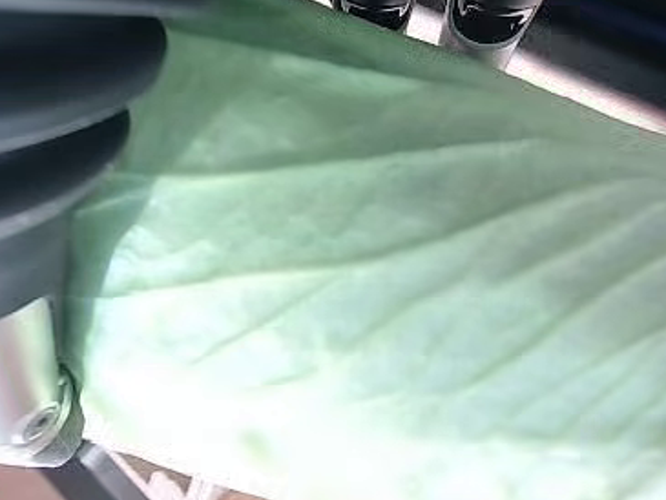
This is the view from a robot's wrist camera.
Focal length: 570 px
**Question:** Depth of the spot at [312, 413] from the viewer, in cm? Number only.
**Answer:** 8.9

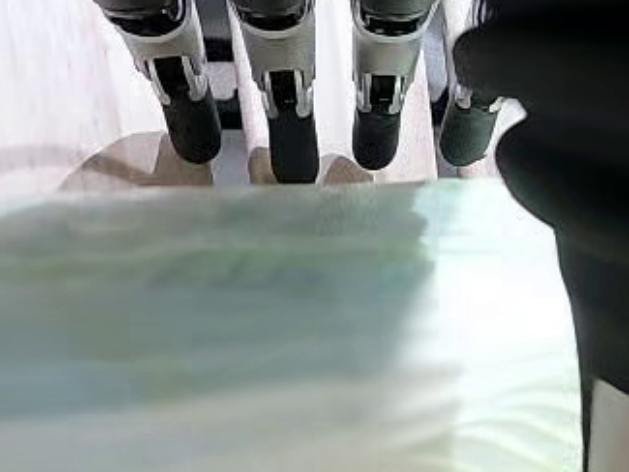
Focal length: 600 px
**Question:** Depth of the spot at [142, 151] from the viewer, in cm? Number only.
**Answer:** 15.7

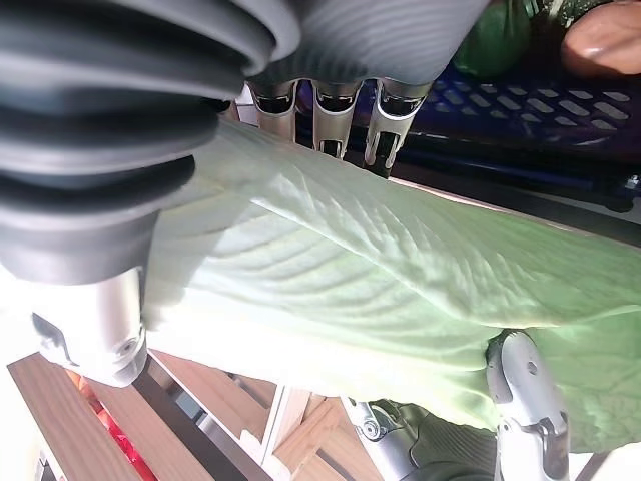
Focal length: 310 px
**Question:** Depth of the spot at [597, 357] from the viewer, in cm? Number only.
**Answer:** 11.2

